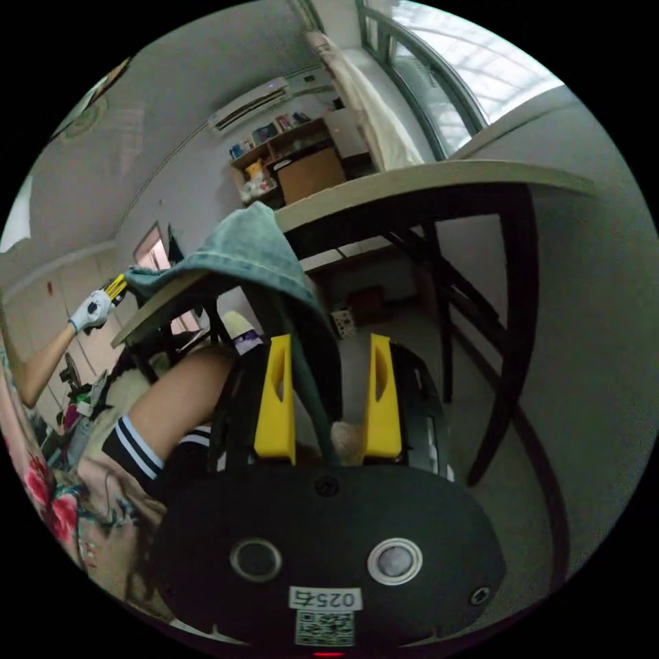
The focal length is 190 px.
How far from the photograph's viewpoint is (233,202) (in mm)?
1630

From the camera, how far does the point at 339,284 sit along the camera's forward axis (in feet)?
6.23

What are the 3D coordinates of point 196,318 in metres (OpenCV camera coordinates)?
(-2.068, -0.275, 2.547)

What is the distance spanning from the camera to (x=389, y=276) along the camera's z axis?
1.79 meters

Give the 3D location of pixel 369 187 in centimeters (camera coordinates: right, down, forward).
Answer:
(3.4, -13.1, 14.0)

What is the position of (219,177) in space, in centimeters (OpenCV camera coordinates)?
(-124.2, -175.6, 149.0)

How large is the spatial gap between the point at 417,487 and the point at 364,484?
0.61 inches

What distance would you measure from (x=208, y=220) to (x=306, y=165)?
1377 millimetres

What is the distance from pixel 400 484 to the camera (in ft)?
0.14

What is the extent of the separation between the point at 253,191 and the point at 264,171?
218 mm

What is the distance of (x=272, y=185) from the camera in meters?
1.32

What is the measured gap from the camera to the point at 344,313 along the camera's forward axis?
5.418 ft

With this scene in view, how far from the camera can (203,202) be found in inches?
64.95

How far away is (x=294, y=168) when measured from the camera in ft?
3.91

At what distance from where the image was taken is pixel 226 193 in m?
1.58
